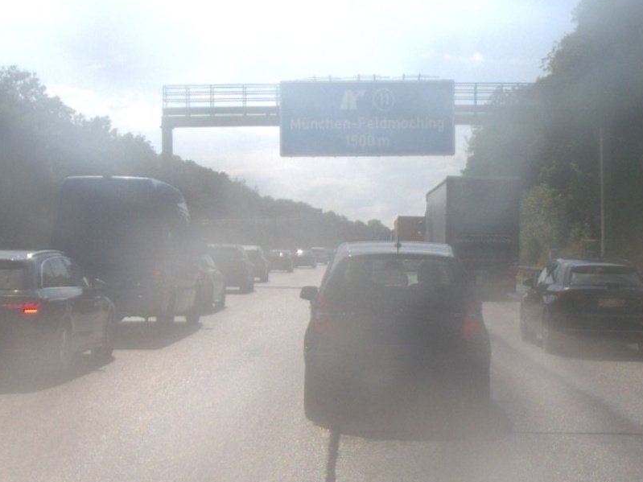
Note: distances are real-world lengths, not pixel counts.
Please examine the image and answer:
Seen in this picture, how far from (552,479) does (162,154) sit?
52403 millimetres

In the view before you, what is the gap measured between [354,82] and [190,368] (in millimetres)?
43665

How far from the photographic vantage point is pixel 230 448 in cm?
998

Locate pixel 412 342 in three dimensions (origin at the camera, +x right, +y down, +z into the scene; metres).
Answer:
(0.82, 0.87, 11.68)

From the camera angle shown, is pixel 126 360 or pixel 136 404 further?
pixel 126 360

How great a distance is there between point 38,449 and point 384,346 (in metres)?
3.18

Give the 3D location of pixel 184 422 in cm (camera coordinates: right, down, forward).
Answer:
(-124, 157, 1192)

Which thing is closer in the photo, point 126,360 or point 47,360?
point 47,360

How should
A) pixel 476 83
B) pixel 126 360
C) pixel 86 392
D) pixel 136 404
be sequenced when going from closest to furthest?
pixel 136 404 → pixel 86 392 → pixel 126 360 → pixel 476 83

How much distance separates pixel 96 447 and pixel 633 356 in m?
11.3

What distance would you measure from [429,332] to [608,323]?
26.9 feet

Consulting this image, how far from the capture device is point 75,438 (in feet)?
34.8

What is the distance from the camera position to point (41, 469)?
9.03 m

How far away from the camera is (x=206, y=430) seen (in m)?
11.1

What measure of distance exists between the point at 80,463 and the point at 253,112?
168 feet

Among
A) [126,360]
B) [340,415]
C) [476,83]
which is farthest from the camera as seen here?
[476,83]

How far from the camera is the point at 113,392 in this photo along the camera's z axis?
46.9ft

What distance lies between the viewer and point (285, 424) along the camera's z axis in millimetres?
11477

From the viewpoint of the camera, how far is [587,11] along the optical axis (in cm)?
6779

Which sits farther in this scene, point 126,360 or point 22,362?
point 126,360

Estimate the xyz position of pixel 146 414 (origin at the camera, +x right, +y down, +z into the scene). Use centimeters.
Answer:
(-163, 154, 1230)

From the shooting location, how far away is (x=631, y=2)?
59.3 metres

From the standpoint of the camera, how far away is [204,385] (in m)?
14.5
